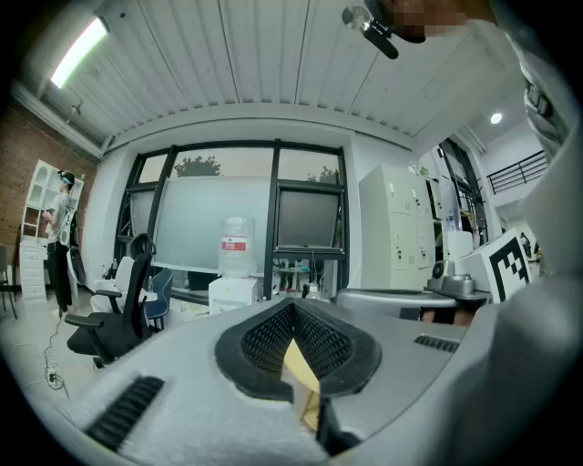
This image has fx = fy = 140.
estimated 3D distance, point (354, 181) to the dispenser at (234, 290):
1.62 metres
depth to point (301, 251):
1.53 metres
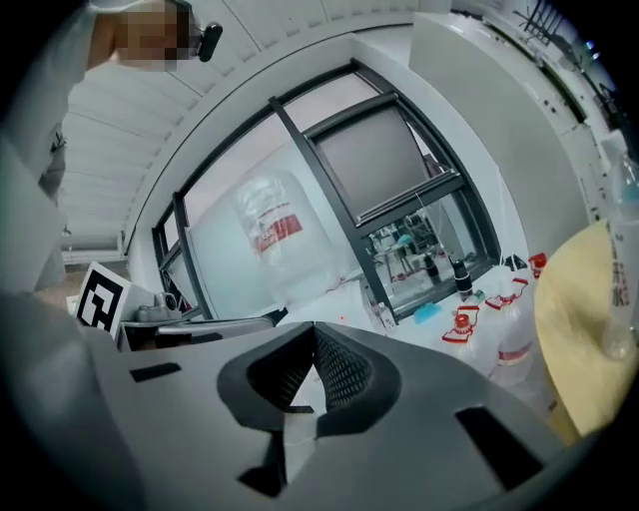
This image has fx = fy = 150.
estimated 3D distance, the bottle at (275, 241) to point (247, 140):
1.51 metres
depth to the bottle at (275, 241):
0.43 metres
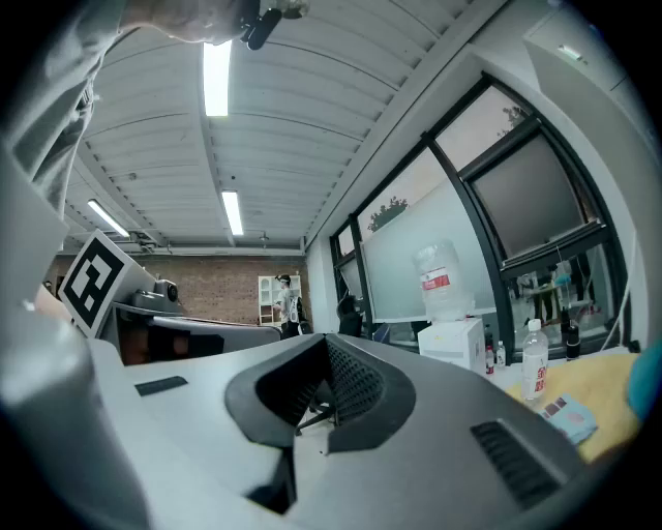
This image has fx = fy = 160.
estimated 3D distance, point (381, 237) to the dispenser at (452, 336):
1.70 metres
depth to point (325, 253):
3.42 metres
